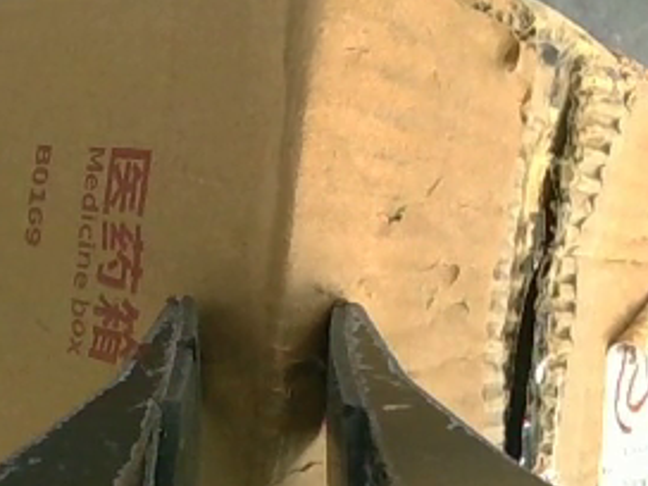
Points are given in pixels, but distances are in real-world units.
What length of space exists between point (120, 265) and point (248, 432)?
0.129 feet

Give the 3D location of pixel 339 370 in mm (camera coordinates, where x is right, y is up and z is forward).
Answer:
(2, -16, 116)

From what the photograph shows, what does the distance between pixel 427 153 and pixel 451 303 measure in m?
0.029

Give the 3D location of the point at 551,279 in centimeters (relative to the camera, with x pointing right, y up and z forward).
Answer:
(4.7, -0.8, 19.7)

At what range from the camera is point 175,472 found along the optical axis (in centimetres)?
9.0

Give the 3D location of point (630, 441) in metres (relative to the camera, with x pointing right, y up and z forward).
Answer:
(0.077, -0.050, 0.240)

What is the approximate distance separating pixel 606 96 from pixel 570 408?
2.74 inches

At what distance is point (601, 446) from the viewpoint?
226 mm

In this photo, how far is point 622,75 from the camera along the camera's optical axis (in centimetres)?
21.6

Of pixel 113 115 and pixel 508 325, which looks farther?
pixel 508 325

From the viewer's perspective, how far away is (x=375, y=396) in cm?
10.6

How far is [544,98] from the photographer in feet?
0.617

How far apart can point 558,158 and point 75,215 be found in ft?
0.325

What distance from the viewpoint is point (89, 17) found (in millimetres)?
164

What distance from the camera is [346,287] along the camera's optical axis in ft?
0.468

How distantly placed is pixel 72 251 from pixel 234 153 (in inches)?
1.73

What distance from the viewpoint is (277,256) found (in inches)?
5.23

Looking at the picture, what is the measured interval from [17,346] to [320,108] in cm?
8.1

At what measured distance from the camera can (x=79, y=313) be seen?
16.2cm
